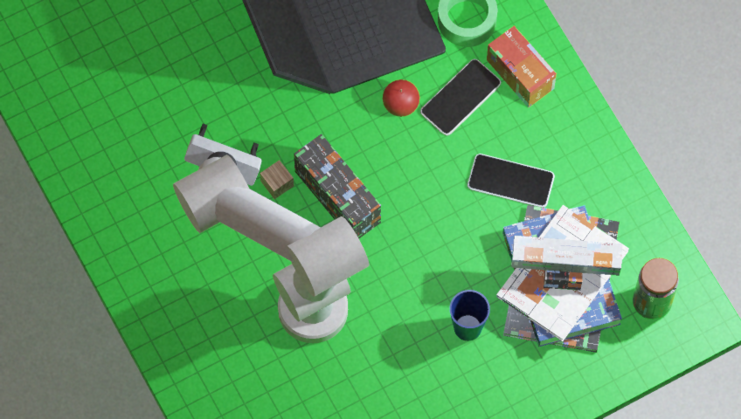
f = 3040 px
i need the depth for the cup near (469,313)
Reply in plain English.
I'd say 540 centimeters.
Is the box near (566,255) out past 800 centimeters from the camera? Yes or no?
no
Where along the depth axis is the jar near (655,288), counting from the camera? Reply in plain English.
528 centimeters or so.
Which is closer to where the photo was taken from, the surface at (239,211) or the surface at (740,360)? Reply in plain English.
The surface at (239,211).
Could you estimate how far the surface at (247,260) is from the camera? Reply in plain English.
Close to 545 centimeters.
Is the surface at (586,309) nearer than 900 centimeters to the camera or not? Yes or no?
yes
